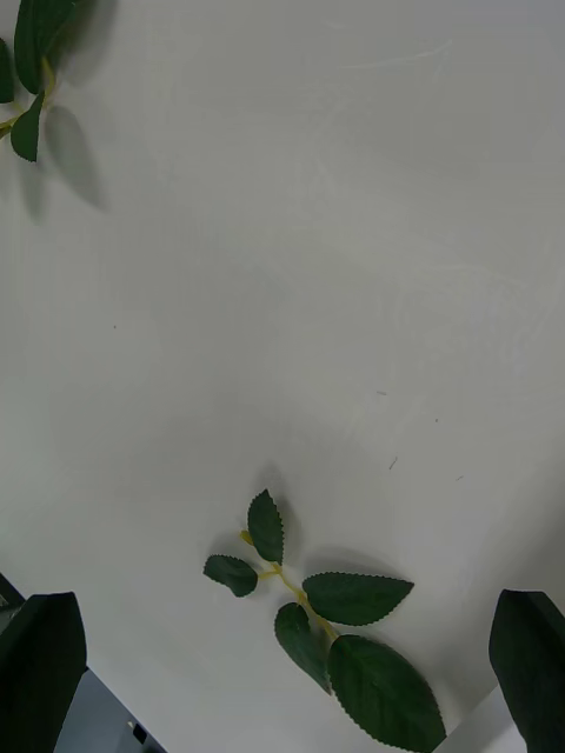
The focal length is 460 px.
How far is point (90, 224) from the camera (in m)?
0.281
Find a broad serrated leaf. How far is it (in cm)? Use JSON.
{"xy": [383, 694], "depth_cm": 23.2}
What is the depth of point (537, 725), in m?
0.081
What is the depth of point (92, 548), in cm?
35.4
